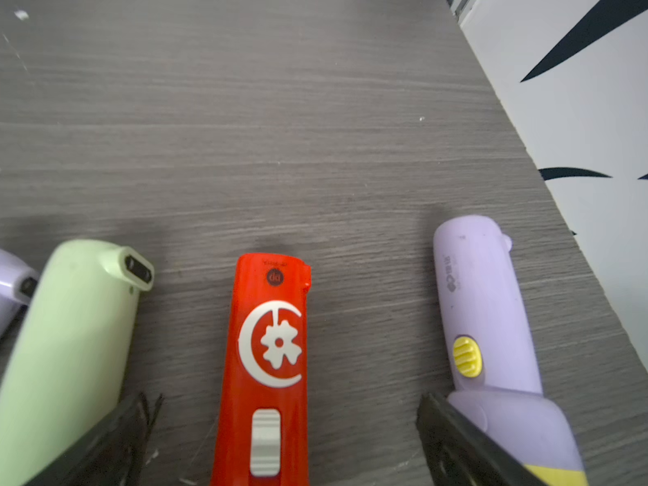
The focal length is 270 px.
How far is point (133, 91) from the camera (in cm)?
19.0
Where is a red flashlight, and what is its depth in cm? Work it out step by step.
Position in the image: (262, 423)
Endpoints: (224, 372), (306, 372)
Size in pixels = 306 − 224 = 82 px
Physical size ≈ 3.2 cm
Distance from the camera = focal length × physical size / size in pixels = 270 × 3.2 / 82 = 10.5 cm
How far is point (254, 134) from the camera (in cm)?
19.2
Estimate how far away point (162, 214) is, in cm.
15.8
